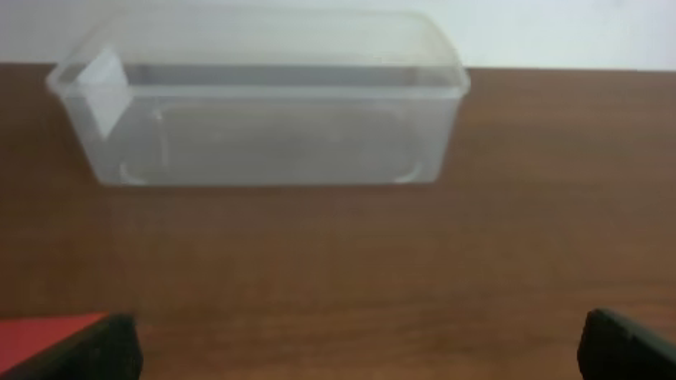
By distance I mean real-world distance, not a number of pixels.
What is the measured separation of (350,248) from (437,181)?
0.117 meters

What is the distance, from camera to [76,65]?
37.3cm

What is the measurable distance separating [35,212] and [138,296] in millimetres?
135

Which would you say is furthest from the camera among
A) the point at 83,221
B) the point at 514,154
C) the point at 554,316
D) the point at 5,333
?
the point at 514,154

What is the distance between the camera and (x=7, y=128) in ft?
1.559

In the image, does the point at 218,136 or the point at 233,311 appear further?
the point at 218,136

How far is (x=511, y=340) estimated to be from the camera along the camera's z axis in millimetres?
293

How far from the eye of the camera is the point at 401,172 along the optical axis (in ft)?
1.330

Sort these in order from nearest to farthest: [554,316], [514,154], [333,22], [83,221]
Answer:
[554,316] < [83,221] < [514,154] < [333,22]

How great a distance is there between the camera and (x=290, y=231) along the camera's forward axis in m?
0.368

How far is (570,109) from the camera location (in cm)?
53.6

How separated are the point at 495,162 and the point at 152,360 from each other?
13.17 inches

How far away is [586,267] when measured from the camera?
341 millimetres

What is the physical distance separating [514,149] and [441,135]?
0.443 ft

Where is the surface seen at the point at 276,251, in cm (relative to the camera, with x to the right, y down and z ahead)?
(-4.5, 4.5, 35.1)

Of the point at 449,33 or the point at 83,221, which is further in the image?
the point at 449,33

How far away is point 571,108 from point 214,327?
469 mm

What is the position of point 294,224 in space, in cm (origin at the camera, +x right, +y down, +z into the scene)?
(-3.3, 2.7, 37.4)

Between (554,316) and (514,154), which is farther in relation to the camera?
(514,154)

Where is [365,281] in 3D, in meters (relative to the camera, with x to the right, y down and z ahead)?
(0.020, 0.064, 0.330)

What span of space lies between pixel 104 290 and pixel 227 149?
13.4 centimetres

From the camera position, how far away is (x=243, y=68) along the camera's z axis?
0.599m

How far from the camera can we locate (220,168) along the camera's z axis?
15.60 inches
